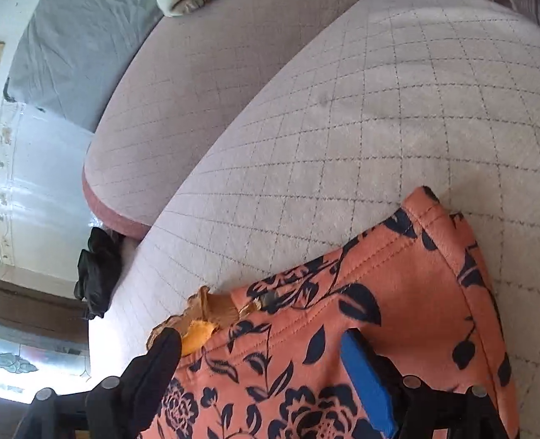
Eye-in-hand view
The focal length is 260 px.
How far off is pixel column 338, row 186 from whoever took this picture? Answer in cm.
18.5 centimetres

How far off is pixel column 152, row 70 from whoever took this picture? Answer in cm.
34.3 centimetres

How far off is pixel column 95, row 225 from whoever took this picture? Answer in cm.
58.8 centimetres

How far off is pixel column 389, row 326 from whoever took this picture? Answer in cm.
10.3 centimetres

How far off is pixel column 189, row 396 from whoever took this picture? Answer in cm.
19.1 centimetres

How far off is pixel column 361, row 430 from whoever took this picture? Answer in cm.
8.9 centimetres

